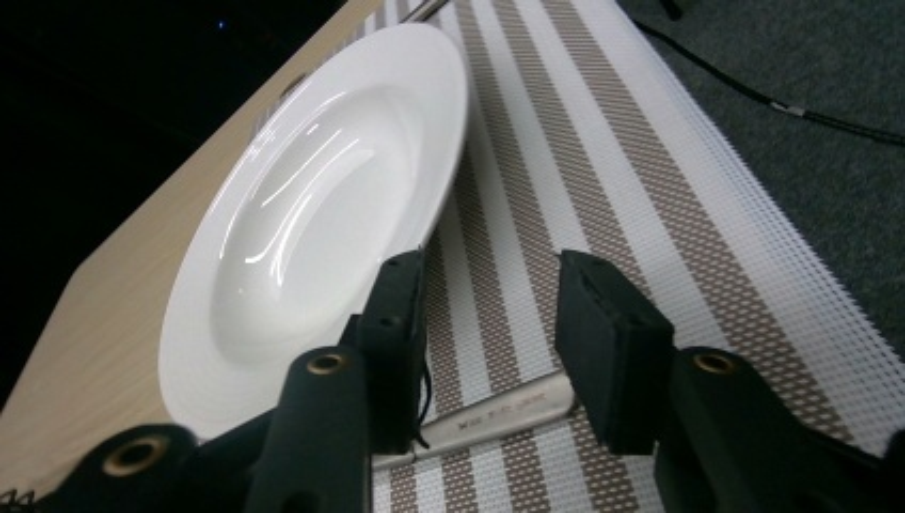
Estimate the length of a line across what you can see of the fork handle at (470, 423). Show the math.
True size ≈ 1.1 cm
Opposite edges: (465, 408), (478, 444)
Apparent size = √((478 - 465)² + (444 - 408)²) = 38 px
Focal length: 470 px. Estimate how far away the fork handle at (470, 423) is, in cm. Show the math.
Depth = focal length × true size / apparent size = 470 × 1.1 / 38 = 13.6 cm
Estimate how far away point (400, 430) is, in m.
0.076
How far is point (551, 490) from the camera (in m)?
0.124
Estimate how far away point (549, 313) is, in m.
0.149
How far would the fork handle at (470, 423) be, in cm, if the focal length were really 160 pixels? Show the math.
Depth = focal length × true size / apparent size = 160 × 1.1 / 38 = 4.6 cm
